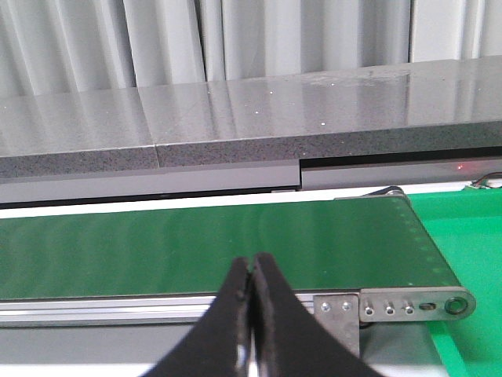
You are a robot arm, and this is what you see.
<question>Self-check: in my camera frame, up or down to aim at the metal bracket at <335, 310>?</question>
<answer>Down.</answer>
<question>Operator check: the metal bracket at <335, 310> left or right of TCP?</question>
<answer>Right.</answer>
<question>How far past the fingertips, in the pointing direction, is the metal bracket at <335, 310>?</question>
<answer>14.5 cm.</answer>
